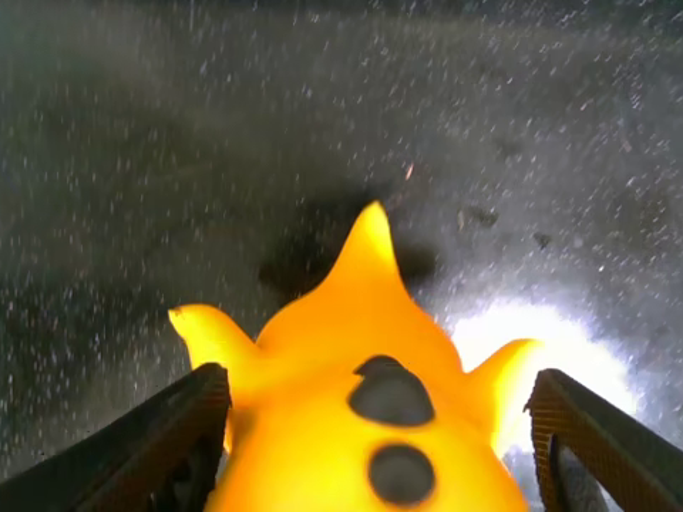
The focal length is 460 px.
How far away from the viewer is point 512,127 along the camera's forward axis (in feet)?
0.548

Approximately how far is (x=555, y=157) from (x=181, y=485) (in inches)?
6.23

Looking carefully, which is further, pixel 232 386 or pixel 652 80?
pixel 652 80

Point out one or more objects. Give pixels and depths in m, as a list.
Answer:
- toy (374,384): 0.080 m

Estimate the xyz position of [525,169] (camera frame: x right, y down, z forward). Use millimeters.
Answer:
(68, -32, 168)

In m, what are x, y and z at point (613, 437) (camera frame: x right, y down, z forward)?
(0.040, 0.027, 0.066)

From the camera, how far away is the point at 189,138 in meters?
0.169

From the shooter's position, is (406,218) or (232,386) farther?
(406,218)

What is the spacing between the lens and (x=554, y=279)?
172 mm

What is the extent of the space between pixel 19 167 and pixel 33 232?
0.024 metres

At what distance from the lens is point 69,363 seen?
0.180 m

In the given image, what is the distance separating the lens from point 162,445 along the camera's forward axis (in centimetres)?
6.8

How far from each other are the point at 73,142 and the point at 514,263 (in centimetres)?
16.9

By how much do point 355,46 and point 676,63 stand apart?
0.117 meters

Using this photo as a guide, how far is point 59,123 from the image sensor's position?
170 millimetres

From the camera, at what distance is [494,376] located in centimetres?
10.7

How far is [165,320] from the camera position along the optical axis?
0.581ft

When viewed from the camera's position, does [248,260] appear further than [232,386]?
Yes
